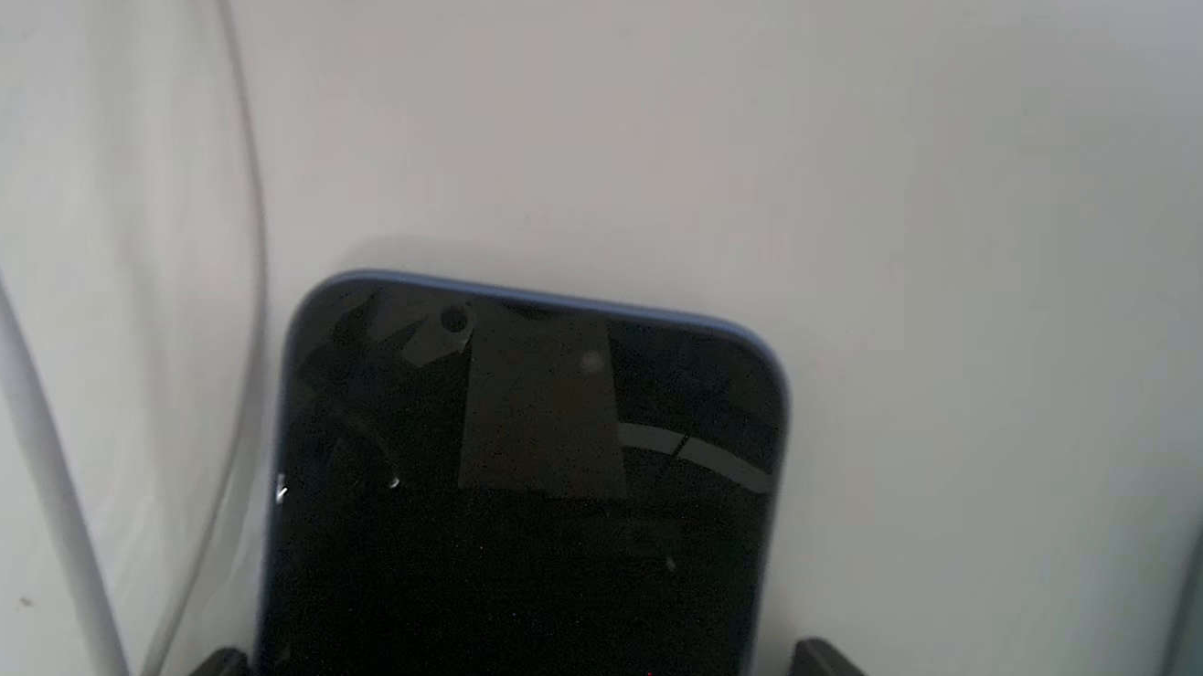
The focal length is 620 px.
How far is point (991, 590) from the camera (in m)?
0.097
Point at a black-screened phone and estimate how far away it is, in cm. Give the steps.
Pixel: (521, 554)
Endpoints: (264, 575), (754, 630)
Size in pixels = sqrt((754 - 264)^2 + (630 - 575)^2) = 493 px
Actual size: about 7.3 cm
Depth = focal length * actual size / size in pixels = 620 * 7.3 / 493 = 9.2 cm
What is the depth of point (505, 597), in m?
0.090
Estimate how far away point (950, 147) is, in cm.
9.5
